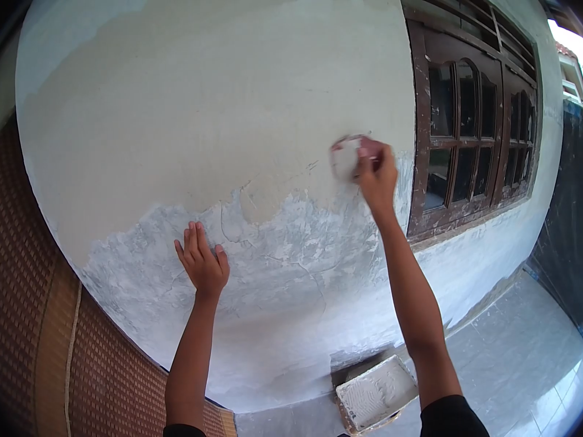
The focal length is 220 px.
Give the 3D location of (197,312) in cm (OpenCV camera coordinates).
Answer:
(-19.5, 19.4, 40.5)

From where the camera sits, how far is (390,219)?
34.3cm

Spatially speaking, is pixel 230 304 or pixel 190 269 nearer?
pixel 190 269

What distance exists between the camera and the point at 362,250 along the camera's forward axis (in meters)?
0.536

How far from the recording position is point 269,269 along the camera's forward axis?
49.7 centimetres

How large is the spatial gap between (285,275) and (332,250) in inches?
4.92

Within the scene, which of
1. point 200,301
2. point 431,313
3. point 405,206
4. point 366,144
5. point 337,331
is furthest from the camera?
point 337,331

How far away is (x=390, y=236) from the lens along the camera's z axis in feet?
1.120

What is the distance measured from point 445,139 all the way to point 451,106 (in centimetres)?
10.4

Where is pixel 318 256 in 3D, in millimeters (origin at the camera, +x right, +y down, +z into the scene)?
(61, 87, 511)

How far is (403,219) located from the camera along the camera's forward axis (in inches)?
20.58

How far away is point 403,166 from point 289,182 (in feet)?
0.859

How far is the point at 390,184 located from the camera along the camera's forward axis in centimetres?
35.7

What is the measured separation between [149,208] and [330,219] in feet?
1.230

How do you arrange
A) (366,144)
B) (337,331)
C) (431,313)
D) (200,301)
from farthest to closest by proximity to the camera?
(337,331), (200,301), (366,144), (431,313)

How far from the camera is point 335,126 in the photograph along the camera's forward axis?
0.380m

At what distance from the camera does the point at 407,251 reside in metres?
0.336

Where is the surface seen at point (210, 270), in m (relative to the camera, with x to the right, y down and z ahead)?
(-0.164, 0.105, 0.427)

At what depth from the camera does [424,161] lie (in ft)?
1.624

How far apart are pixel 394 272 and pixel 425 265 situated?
406 millimetres

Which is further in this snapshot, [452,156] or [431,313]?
[452,156]

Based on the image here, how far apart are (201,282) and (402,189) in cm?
49.9

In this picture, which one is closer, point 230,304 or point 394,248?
point 394,248
